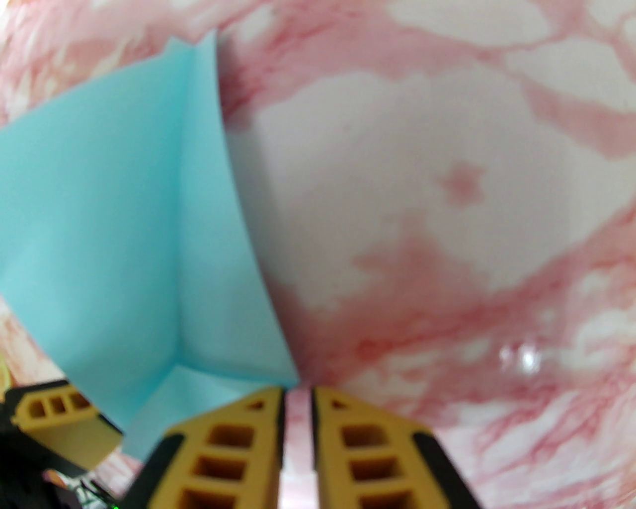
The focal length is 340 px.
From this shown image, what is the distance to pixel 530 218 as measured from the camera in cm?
6.1

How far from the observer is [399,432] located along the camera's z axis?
2.46 inches

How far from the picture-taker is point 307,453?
108 millimetres

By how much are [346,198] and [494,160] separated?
3.6 centimetres

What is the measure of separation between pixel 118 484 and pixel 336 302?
0.427 meters

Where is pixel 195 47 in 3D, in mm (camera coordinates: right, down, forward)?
(-30, -57, 80)

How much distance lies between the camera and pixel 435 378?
0.262 feet

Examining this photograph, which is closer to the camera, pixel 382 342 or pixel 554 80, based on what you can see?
pixel 554 80

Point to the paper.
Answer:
(100, 223)

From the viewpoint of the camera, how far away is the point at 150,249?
95 mm

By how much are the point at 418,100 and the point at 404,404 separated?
0.267ft

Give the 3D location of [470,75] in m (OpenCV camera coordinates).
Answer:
(0.037, -0.037, 0.058)

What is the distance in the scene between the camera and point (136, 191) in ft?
0.284

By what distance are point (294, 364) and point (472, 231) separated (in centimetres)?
6.3

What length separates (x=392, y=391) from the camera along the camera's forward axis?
0.086m

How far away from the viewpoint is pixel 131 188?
8.5 centimetres

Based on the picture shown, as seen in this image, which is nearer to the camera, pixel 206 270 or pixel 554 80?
pixel 554 80
